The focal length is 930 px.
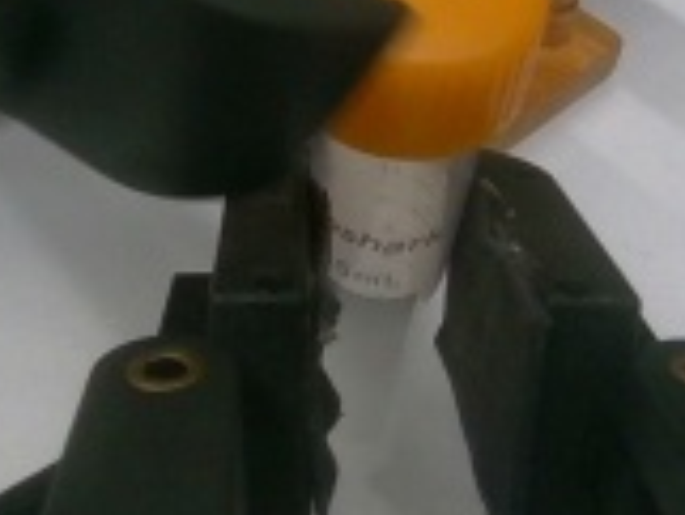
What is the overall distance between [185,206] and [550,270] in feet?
0.615

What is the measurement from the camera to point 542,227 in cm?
8.4

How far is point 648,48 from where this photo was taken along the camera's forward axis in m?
0.296

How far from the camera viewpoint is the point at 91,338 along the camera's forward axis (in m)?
0.230

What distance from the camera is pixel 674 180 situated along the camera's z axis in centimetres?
26.7

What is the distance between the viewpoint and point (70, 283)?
0.238 meters

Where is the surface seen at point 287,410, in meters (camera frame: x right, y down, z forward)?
(-0.005, 0.013, 0.078)

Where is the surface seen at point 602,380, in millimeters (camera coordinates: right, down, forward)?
(21, 10, 76)

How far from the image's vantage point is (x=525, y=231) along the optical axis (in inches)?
3.29

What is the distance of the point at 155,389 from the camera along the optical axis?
0.069m

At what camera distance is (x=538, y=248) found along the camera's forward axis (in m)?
0.081

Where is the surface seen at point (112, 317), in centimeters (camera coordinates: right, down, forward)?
(-5.8, 1.5, 23.3)

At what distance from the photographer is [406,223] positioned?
88mm
